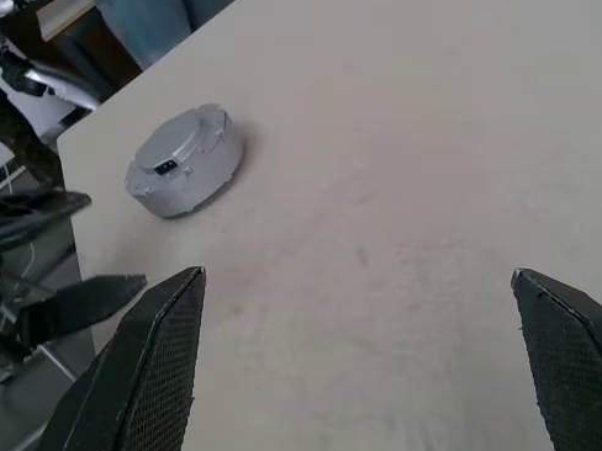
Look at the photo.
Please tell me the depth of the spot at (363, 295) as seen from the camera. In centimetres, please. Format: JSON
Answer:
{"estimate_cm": 20.9}
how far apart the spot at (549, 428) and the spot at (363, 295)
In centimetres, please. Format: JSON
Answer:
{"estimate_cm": 12.2}
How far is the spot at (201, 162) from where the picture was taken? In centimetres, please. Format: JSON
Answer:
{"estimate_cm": 31.3}
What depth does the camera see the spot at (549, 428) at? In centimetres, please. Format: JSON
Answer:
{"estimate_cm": 8.8}
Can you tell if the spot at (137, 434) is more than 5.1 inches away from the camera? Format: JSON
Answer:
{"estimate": false}
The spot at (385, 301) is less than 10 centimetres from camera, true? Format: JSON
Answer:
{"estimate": false}
